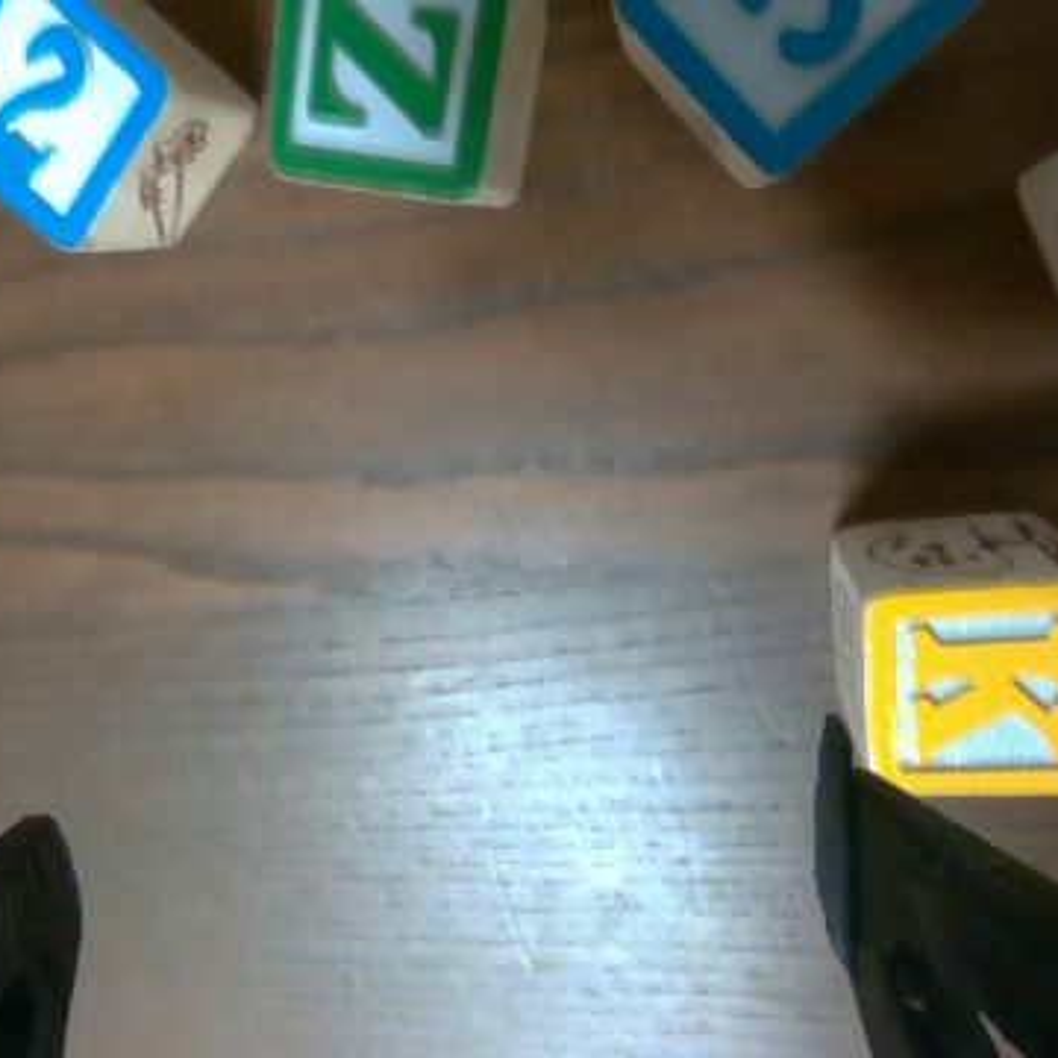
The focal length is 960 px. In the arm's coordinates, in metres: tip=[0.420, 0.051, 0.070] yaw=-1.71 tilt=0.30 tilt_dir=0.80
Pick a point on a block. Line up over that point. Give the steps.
Block: pixel (977, 615)
Going straight down, the gripper lands at: (528, 612)
Gap right in the image ≈ 0.061 m
Gap up in the image ≈ 0.017 m
Image right, in the arm's axes = (cos(yaw), sin(yaw)) = (cos(-1.71), sin(-1.71)) = (-0.139, -0.990)
Image up, in the arm's axes = (-sin(yaw), cos(yaw)) = (0.990, -0.139)
Move = gap right × image right + gap up × image up = 0.061 × (-0.139, -0.990) + 0.017 × (0.990, -0.139) = (0.008, -0.063) m
Target = tip + move = (0.420, 0.051) + (0.008, -0.063) = (0.428, -0.012) m
Distance to move = √(0.008² + (-0.063)²) = 0.064 m
Lined up to begin with (within 0.02 m)? 0.064 ≥ 0.02, so no
